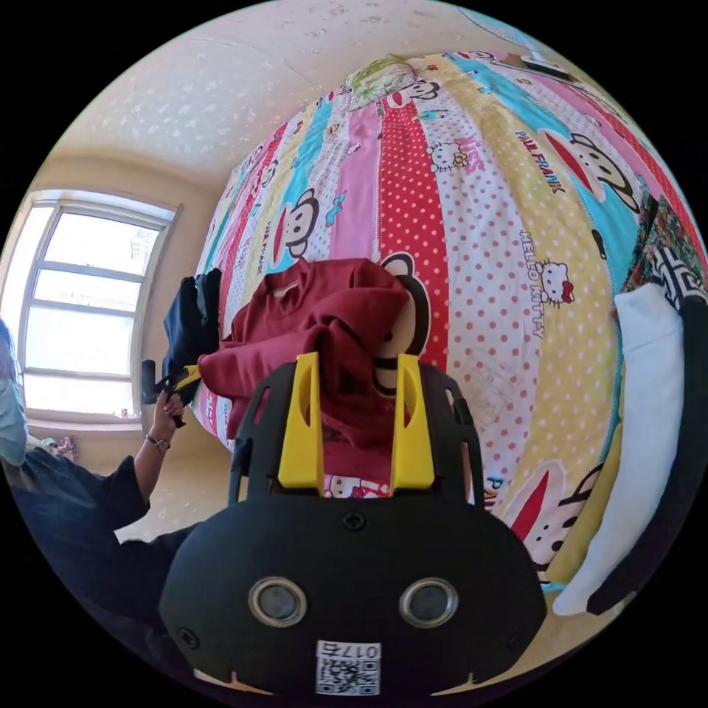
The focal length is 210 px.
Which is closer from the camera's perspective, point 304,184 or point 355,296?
point 355,296

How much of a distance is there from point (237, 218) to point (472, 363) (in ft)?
3.26

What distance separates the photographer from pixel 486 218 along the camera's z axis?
0.20 meters

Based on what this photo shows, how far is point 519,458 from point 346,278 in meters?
0.34

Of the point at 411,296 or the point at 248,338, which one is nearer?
the point at 411,296

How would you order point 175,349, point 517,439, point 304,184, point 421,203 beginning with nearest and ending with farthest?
point 517,439
point 421,203
point 304,184
point 175,349

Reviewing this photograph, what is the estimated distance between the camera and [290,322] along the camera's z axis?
39.7cm

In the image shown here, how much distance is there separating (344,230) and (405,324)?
22.5 centimetres

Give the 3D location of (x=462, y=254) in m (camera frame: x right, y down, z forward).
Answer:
(0.139, -0.133, 0.219)

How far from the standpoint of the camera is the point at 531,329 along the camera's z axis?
0.17m

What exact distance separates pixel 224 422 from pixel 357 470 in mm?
486

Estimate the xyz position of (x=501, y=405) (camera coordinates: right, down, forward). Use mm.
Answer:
(164, 49, 189)

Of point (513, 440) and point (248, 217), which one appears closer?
point (513, 440)

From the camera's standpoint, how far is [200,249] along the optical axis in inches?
49.85

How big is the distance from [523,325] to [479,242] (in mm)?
115

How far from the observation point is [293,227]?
1.425 feet

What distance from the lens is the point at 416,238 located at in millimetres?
256

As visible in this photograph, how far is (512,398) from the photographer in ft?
0.60

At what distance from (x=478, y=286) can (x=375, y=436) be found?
218mm

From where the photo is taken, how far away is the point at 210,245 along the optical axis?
2.883 feet

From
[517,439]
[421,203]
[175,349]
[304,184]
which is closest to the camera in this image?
[517,439]

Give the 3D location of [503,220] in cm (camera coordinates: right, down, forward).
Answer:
(19.2, -17.7, 18.3)

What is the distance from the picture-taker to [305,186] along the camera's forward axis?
16.85 inches
